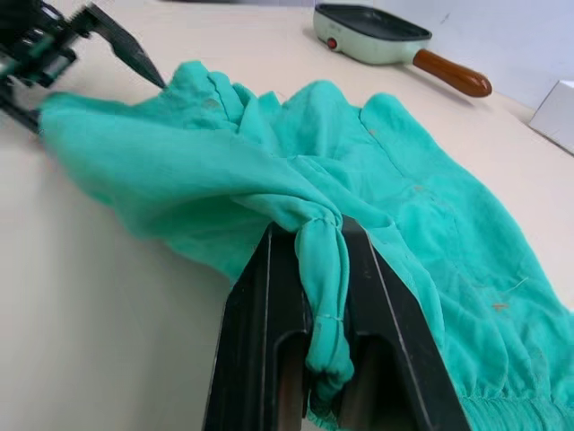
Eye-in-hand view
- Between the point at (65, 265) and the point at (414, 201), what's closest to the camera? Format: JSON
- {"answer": "point at (65, 265)"}
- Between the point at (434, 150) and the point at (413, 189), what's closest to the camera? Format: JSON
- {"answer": "point at (413, 189)"}
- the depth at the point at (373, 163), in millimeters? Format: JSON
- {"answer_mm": 298}
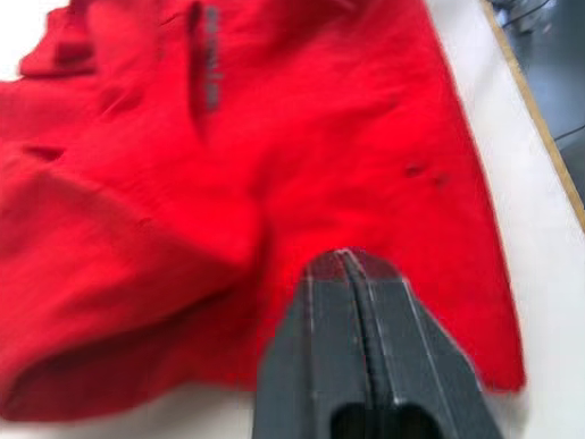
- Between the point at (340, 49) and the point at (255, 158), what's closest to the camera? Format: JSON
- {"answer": "point at (255, 158)"}
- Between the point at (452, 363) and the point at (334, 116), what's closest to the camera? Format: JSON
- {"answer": "point at (452, 363)"}
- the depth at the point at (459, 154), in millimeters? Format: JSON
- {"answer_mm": 144}
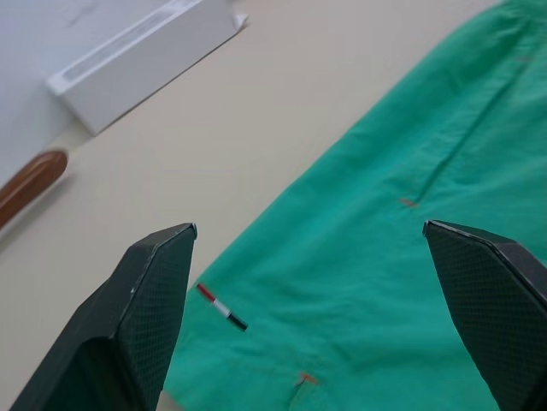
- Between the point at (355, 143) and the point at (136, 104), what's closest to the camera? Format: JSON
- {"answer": "point at (355, 143)"}
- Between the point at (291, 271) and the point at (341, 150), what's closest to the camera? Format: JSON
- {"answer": "point at (291, 271)"}
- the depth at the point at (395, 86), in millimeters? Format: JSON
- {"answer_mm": 271}
